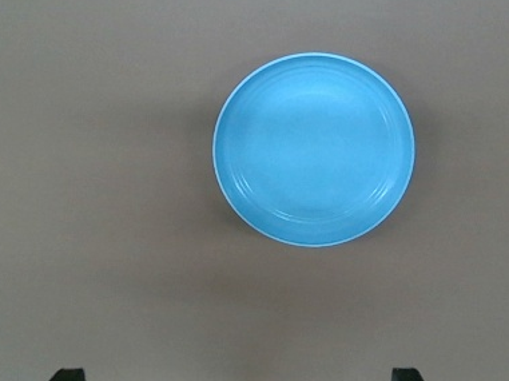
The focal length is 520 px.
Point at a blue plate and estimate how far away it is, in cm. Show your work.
Location: (315, 151)
Opposite edges: (213, 150), (414, 150)
Apparent size = 414 - 213 = 201 px
Actual size: about 19.8 cm
Depth = focal length * actual size / apparent size = 520 * 19.8 / 201 = 51.2 cm
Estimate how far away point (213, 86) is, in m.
0.516
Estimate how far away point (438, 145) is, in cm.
52.4
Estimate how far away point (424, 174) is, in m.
0.535
